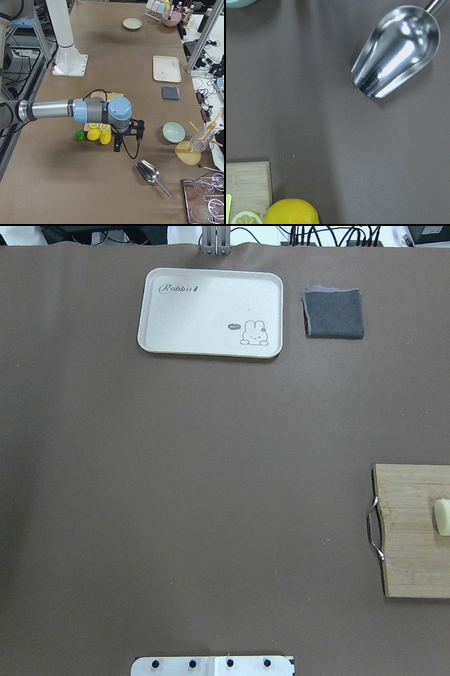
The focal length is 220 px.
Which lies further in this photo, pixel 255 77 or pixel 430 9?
pixel 255 77

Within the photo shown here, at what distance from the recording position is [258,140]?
0.384m

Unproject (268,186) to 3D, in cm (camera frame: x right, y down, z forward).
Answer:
(-12.0, 12.9, 36.9)

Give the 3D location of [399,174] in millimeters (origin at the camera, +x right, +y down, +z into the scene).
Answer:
(103, 106, 369)

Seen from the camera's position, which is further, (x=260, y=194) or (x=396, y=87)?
(x=260, y=194)

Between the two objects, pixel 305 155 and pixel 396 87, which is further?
pixel 305 155

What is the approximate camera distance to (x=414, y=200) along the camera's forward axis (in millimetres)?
368

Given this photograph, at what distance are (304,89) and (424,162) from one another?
0.779 ft

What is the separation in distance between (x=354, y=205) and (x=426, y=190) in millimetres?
123

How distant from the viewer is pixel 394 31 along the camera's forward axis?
0.342 meters

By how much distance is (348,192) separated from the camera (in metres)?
0.374

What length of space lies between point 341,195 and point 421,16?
316mm

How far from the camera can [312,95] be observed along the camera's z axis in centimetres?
37.7

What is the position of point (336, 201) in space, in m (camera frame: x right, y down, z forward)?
(-0.003, 0.155, 0.376)

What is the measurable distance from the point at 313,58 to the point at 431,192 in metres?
0.302

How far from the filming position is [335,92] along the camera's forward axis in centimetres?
37.4

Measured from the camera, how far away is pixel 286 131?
381 millimetres

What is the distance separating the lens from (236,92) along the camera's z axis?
0.386m

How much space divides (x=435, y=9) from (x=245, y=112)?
13.98 inches

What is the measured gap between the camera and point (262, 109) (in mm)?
383

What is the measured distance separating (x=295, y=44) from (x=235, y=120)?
0.571ft
